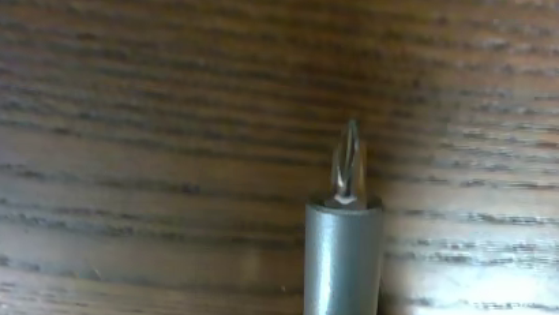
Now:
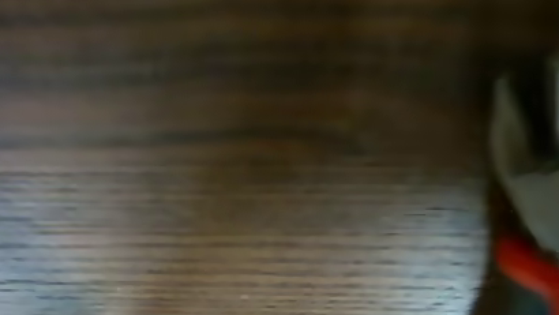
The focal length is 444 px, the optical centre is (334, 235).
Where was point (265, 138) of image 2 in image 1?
[538, 310]
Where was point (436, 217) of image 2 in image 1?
out of view
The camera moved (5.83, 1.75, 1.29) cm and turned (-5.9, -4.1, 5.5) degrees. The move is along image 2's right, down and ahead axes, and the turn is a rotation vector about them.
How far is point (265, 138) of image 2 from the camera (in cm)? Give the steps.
In image 1: (538, 310)
Lens distortion: small
Corrected for the turn = (538, 310) rotated by (5.9, 4.1, -5.5) degrees = (580, 244)
Shift in x = 580 - 265 = 315 px
Pixels from centre = 580 - 334 = 246 px
Depth = (focal length * move right - pixels from centre * move ahead) / shift = (444 * 5.83 - 246 * 1.29) / 315 = (2588.52 - 317.34) / 315 = 2271.18 / 315 = 7.2 cm
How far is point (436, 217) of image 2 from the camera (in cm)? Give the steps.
In image 1: out of view, so can't triangulate
Depth by eye: about 7.8 cm
